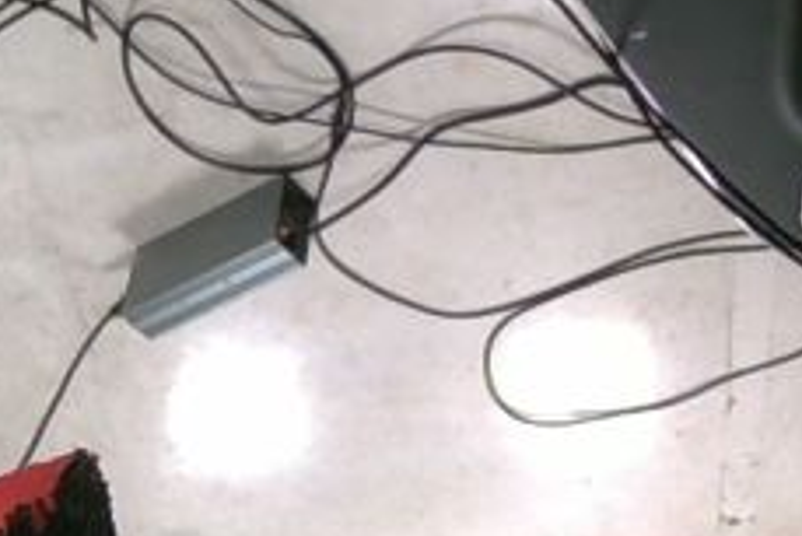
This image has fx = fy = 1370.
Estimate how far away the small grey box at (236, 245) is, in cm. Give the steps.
Real span: about 21.6 cm
Endpoints: (124, 302), (312, 208)
Apparent span = sqrt((312 - 124)^2 + (302 - 208)^2) = 210 px
Depth = focal length * real span / apparent span = 1370 * 21.6 / 210 = 140.9 cm
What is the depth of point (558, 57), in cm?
129.5
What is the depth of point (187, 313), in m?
1.387
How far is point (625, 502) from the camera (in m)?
1.794
